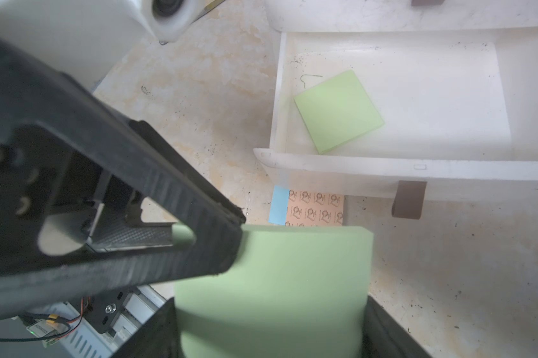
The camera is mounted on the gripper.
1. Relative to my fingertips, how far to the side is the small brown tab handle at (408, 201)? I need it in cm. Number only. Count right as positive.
11.4
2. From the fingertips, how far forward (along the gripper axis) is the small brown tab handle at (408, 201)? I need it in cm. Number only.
9.0
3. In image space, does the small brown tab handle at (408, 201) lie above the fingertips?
yes
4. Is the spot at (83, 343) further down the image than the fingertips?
yes
